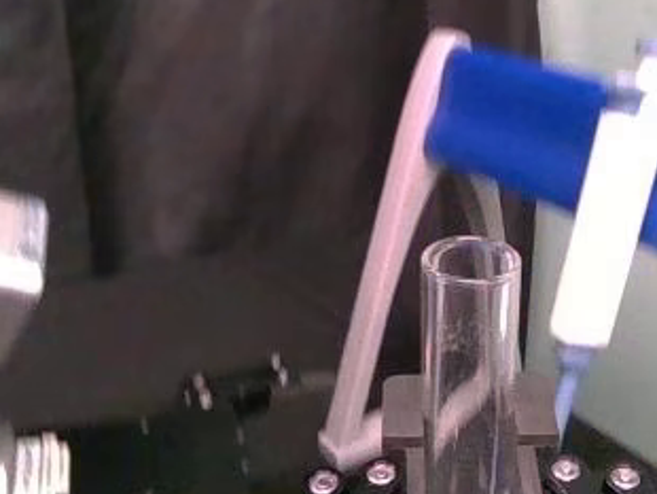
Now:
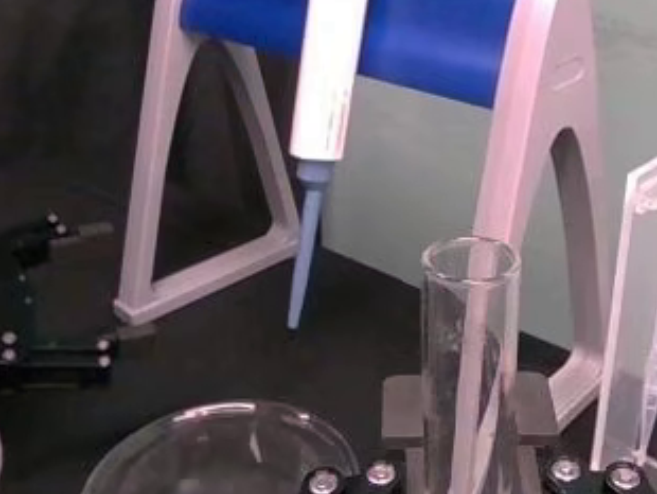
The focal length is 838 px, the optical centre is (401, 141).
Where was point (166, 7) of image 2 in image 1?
[411, 129]
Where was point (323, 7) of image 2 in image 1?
[606, 163]
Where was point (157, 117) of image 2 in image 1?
[390, 246]
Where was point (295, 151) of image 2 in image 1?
[558, 330]
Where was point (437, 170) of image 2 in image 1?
out of view
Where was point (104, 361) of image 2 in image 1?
out of view
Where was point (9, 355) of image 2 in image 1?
out of view
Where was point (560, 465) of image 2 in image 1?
on the gripper
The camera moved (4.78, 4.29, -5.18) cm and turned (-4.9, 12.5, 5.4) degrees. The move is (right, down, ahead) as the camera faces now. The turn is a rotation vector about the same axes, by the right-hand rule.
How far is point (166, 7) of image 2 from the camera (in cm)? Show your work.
Match in image 1: (411, 129)
Lens distortion: small
Corrected for the turn = (411, 129) rotated by (4.9, -12.5, -5.4) degrees = (221, 64)
Disparity in y = 64 - 7 = 57 px
Pixels from centre = 64 - 141 = -77 px
Depth = (focal length * move down - pixels from centre * move ahead) / disparity = (838 * 4.29 - (-77) * (-5.18)) / 57 = (3595.02 - 398.86) / 57 = 3196.16 / 57 = 56.1 cm
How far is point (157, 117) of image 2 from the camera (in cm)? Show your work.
Match in image 1: (390, 246)
Lens distortion: small
Corrected for the turn = (390, 246) rotated by (4.9, -12.5, -5.4) degrees = (211, 185)
Disparity in y = 185 - 117 = 68 px
Pixels from centre = 185 - 141 = 44 px
Depth = (focal length * move down - pixels from centre * move ahead) / disparity = (838 * 4.29 - 44 * (-5.18)) / 68 = (3595.02 - (-227.92)) / 68 = 3822.94 / 68 = 56.2 cm
